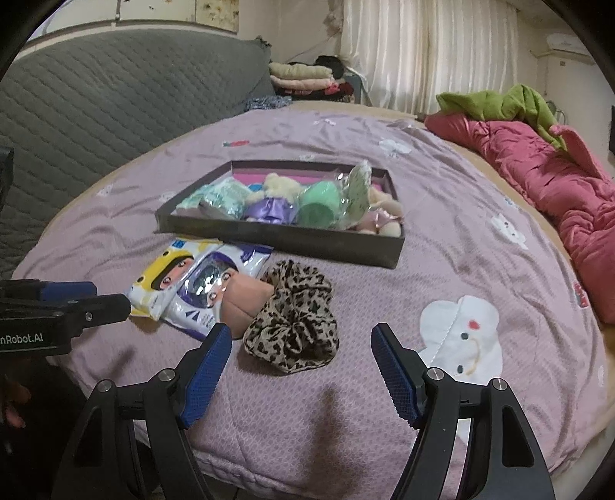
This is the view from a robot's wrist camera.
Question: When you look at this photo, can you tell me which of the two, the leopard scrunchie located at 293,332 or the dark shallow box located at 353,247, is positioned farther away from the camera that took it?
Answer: dark shallow box

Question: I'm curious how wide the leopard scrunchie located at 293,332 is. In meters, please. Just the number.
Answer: 0.06

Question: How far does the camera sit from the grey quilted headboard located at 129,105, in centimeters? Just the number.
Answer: 50

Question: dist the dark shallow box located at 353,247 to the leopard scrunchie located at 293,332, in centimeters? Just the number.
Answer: 11

